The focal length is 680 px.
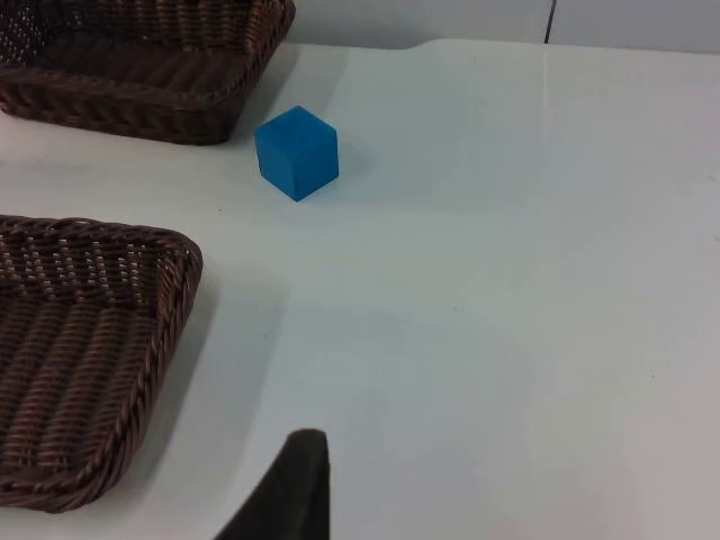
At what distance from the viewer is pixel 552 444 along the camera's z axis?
1.389ft

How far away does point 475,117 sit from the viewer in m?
0.646

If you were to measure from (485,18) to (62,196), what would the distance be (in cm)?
45.1

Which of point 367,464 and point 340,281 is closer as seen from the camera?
point 367,464

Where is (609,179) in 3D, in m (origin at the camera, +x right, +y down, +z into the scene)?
(0.212, -0.093, 0.585)

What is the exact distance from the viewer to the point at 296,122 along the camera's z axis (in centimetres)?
56.2

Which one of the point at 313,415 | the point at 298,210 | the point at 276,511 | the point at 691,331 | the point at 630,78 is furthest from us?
the point at 630,78

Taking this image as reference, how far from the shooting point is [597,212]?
0.559 m

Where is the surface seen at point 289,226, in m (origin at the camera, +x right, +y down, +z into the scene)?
(-0.056, -0.051, 0.554)

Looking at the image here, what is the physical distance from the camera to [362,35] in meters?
0.749

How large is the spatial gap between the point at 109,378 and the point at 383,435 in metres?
0.182

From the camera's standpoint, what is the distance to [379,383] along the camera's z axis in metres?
0.454

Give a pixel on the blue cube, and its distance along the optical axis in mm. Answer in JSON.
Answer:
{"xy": [298, 152], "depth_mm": 540}

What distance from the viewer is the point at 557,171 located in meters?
0.593

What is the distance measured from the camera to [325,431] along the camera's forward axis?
43.2 cm

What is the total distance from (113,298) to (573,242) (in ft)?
1.137

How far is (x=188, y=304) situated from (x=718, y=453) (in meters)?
0.336

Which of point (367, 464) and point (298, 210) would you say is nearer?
point (367, 464)
